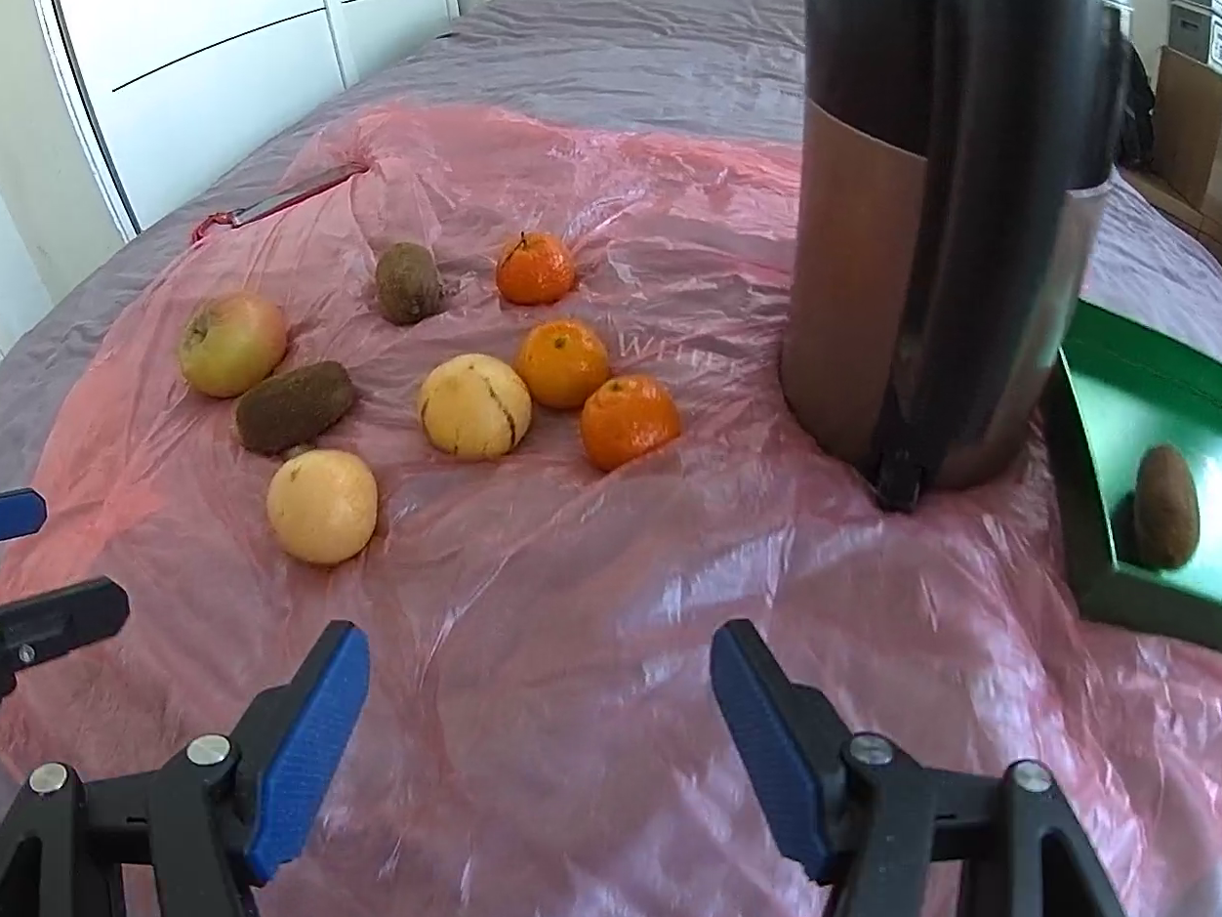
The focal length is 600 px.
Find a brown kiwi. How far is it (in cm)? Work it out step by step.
Position in the image: (408, 281)
Edge pixels: (376, 290), (438, 275)
Size in pixels = √((438 - 376)² + (290 - 275)²) = 64 px
True size ≈ 4.0 cm
Distance = focal length · true size / size in pixels = 600 · 4.0 / 64 = 37.5 cm
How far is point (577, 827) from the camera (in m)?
0.152
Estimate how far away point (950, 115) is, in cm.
12.1
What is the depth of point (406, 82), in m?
0.868
